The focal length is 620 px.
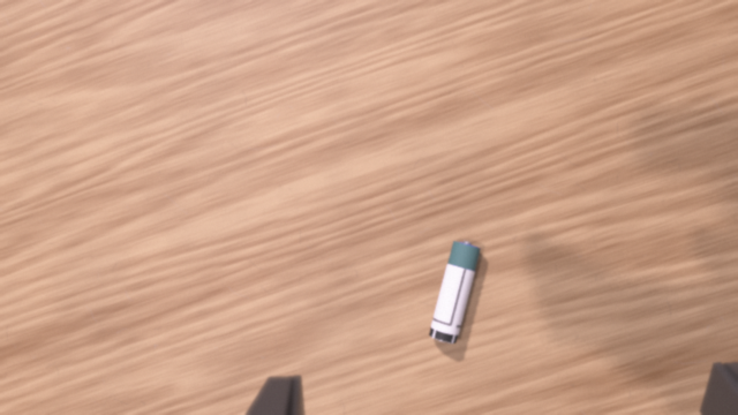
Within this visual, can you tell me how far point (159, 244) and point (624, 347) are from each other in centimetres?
25.0

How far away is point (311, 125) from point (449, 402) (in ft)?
0.534

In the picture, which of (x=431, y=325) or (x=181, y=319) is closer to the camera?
(x=431, y=325)

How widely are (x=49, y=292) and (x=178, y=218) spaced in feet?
0.275

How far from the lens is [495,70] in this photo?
0.328 meters

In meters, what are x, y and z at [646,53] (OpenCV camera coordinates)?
(0.143, -0.079, 0.321)

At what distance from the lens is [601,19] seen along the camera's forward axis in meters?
0.324

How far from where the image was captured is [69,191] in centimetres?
34.7

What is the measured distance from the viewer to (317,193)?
33.3 cm

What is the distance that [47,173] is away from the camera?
34.8 centimetres

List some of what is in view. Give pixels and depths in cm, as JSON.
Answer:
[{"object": "battery", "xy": [454, 292], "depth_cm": 31.0}]

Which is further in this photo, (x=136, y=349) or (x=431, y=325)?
(x=136, y=349)

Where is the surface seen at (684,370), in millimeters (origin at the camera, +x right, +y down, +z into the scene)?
(157, 81, 311)

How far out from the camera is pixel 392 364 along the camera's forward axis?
0.325 meters

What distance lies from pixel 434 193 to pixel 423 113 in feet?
0.140

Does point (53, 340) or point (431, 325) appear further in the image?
point (53, 340)

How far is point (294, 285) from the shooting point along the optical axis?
1.090ft

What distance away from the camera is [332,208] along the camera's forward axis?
1.090 feet
